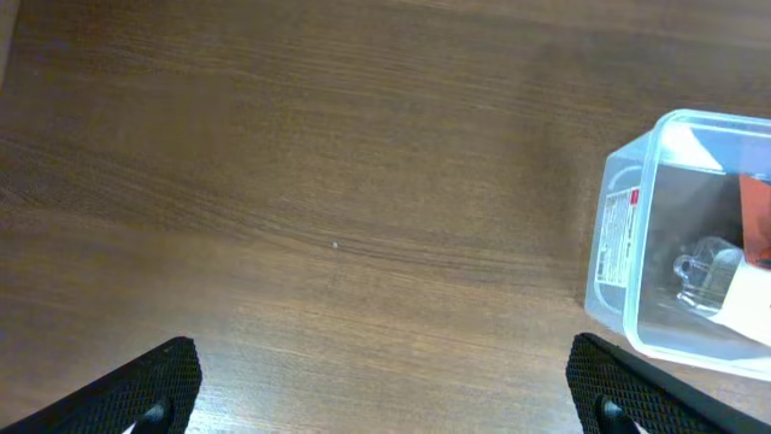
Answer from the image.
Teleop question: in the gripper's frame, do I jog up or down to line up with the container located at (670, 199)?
down

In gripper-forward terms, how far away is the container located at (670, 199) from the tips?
28.1 cm

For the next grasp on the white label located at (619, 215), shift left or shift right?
right

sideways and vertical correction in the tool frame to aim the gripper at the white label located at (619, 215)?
right by 19.4 cm, then down by 6.8 cm

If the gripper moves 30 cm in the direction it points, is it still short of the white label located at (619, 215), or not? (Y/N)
N

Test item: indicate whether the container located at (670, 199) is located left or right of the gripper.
right

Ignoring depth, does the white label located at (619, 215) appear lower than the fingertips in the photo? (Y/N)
N

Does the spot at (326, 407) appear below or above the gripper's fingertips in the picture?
below

